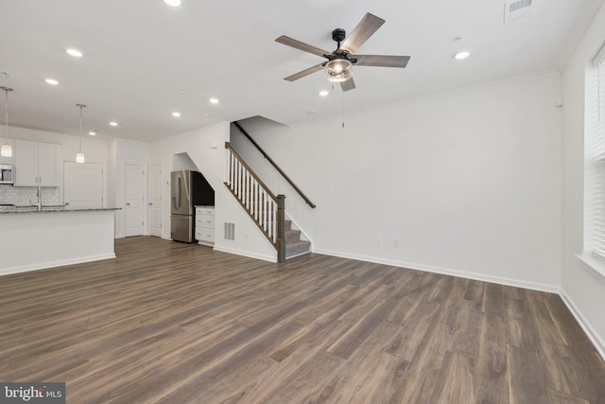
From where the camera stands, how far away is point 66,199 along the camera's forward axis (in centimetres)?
693

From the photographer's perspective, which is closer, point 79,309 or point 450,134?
point 79,309

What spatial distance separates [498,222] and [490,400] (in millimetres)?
2837

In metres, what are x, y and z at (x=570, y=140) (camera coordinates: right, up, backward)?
(3.07, 0.70, -3.01)

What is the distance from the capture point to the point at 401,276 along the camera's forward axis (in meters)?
4.04

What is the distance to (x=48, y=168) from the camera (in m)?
6.39

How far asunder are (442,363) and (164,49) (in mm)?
4016

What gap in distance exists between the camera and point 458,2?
2217mm

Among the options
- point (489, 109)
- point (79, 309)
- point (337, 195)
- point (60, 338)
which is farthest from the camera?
point (337, 195)

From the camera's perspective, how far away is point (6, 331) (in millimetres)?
2326

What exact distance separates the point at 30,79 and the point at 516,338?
657 cm

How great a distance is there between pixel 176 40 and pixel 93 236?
4.10 meters

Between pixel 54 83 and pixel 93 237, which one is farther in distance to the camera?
pixel 93 237

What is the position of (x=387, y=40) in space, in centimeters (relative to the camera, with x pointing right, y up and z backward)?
(88, 168, -273)

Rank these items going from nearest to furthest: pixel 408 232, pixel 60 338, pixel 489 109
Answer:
1. pixel 60 338
2. pixel 489 109
3. pixel 408 232

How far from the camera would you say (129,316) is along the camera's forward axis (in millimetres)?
2652

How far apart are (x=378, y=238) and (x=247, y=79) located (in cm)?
344

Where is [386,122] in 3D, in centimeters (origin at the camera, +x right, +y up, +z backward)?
(150, 142, -471)

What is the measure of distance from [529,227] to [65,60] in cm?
626

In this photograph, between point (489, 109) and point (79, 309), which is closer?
point (79, 309)

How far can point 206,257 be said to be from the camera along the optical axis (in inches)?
204

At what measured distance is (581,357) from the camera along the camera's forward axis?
2.06m

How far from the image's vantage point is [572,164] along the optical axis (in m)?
2.94
